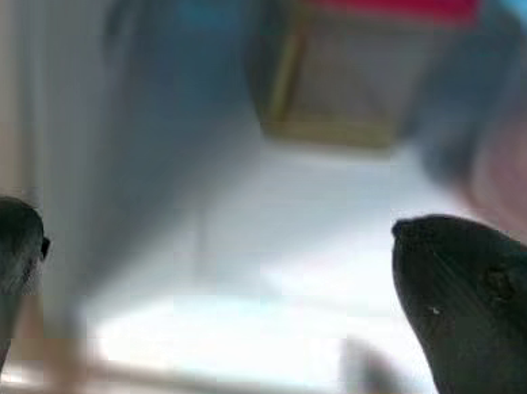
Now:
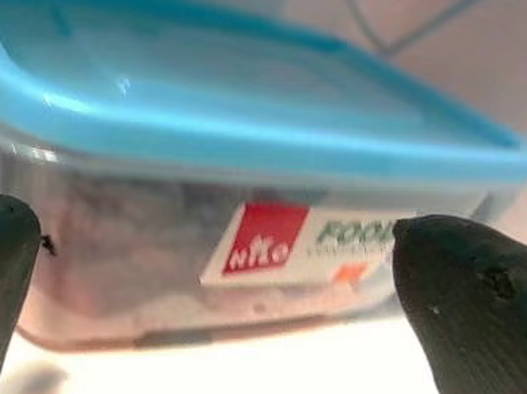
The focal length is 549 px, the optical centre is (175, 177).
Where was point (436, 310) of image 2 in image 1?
on the gripper
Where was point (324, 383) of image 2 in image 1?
out of view
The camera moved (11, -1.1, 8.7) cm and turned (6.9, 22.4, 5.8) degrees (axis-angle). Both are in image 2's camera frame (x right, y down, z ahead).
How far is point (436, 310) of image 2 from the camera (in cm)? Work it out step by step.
In image 1: it moves with the camera, so can't triangulate
Depth by eye ≈ 8.4 cm
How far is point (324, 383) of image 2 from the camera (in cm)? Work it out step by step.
In image 1: out of view, so can't triangulate
Depth by eye ≈ 17.0 cm
